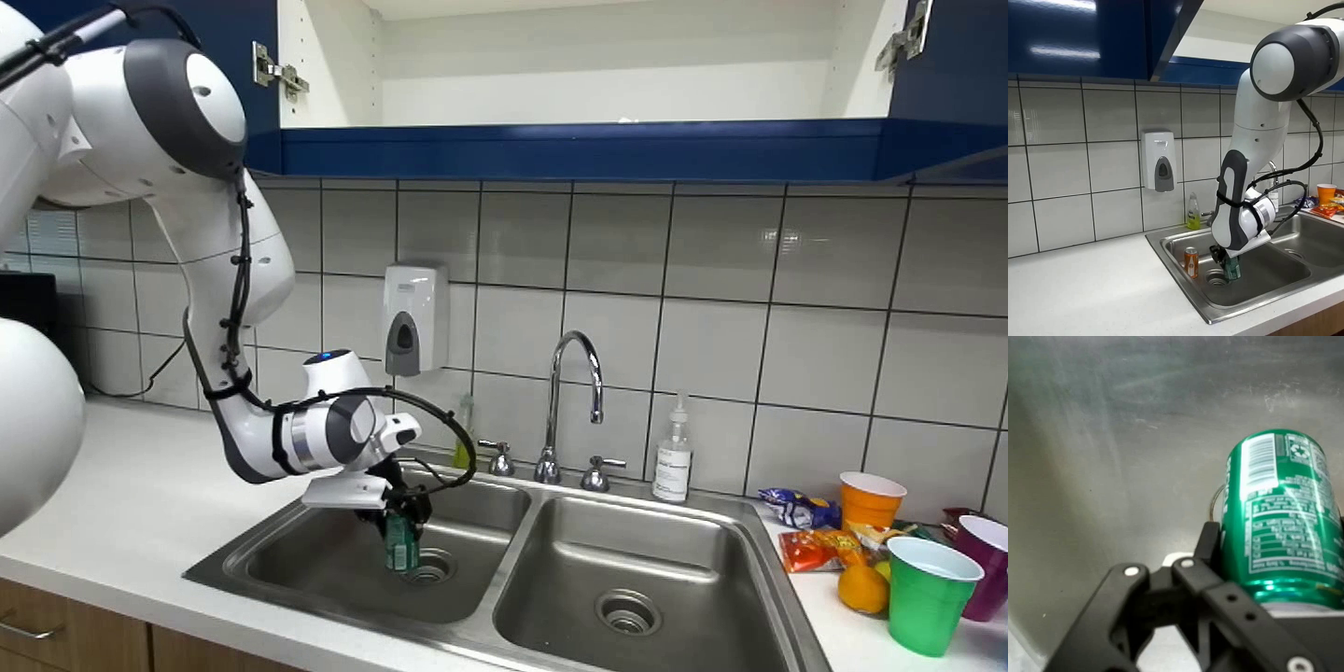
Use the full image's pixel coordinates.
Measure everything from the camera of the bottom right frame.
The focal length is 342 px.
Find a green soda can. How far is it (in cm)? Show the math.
Pixel: (1282, 513)
Edges: (1222, 538), (1339, 513)
Size in the image = √((1339 - 1222)² + (538 - 513)²) = 120 px
Actual size ≈ 5.2 cm
Distance from the camera = focal length · actual size / size in the image = 342 · 5.2 / 120 = 14.8 cm
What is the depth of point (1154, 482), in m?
0.28
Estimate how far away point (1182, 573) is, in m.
0.12
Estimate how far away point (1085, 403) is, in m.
0.24
